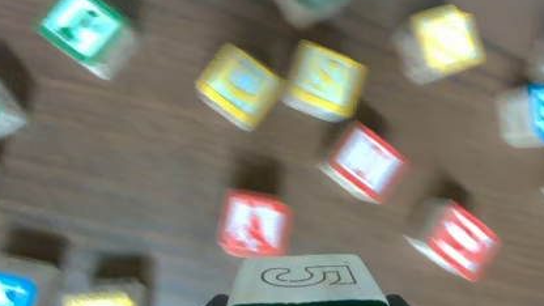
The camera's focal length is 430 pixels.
The picture puts the surface at (538, 168) at a depth of 270 mm.
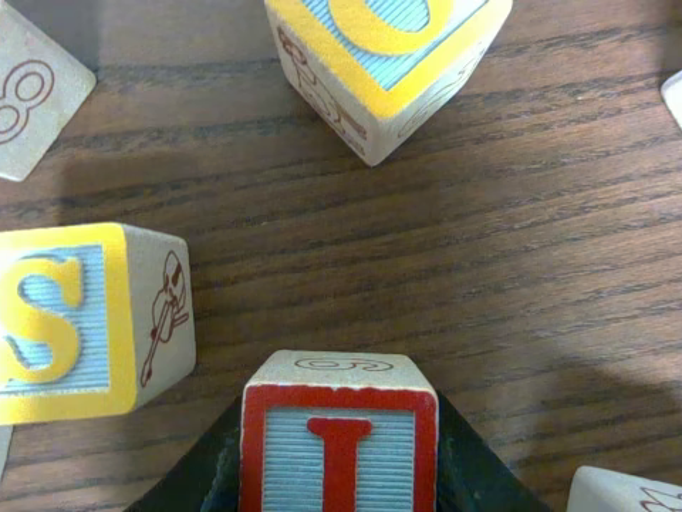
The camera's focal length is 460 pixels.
The picture puts the surface at (239, 455) at a depth of 74 mm.
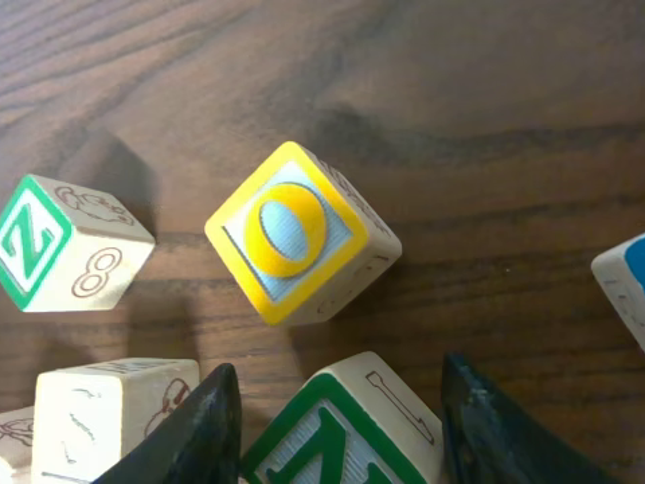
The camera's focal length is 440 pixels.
The picture puts the surface at (81, 166) at a depth of 164 mm.
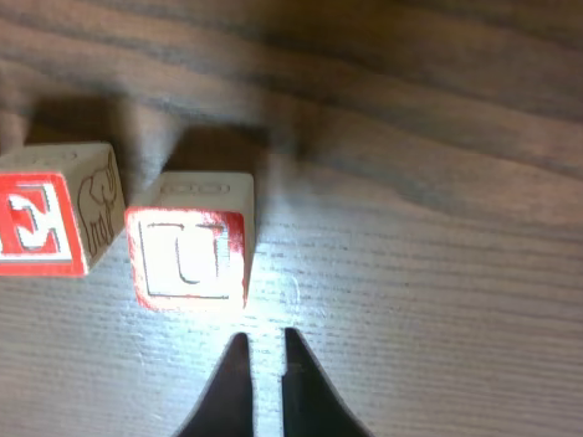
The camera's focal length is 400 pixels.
The picture puts the surface at (318, 392) at a depth of 66 mm.
